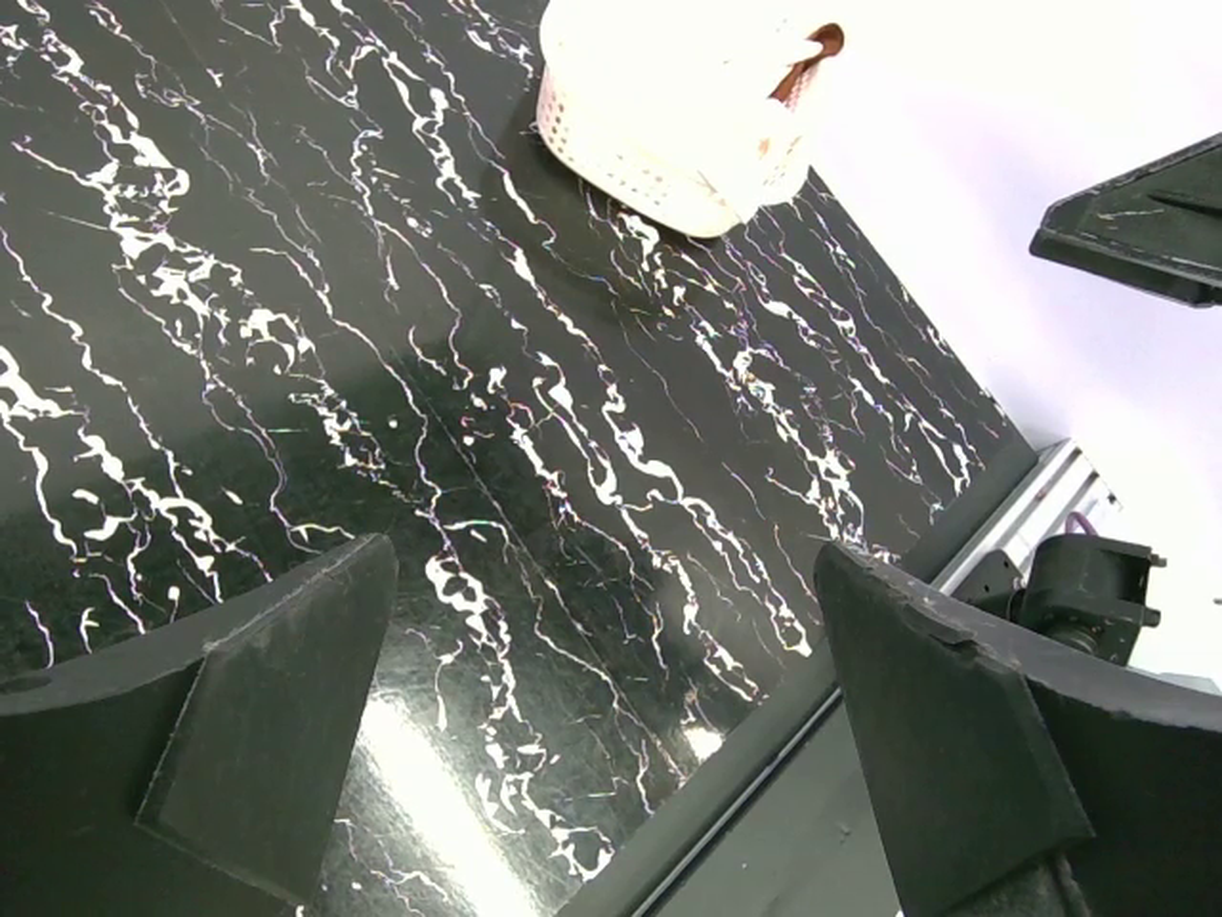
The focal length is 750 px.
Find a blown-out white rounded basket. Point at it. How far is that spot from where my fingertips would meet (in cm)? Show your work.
Where the fingertips would meet: pixel (604, 562), depth ≈ 14.9 cm
Blown-out white rounded basket: pixel (690, 134), depth ≈ 56.0 cm
Forward = object depth − fingertip depth = 56.0 − 14.9 = 41.1 cm
Right of the fingertips ≈ 6.0 cm
Down from the fingertips ≈ -26.9 cm
Distance = √(forward² + right² + down²) = √(41.1² + 6.0² + (-26.9)²) = 49.5 cm
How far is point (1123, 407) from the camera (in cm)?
73.4
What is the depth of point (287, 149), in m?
0.514
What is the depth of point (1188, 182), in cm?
27.2
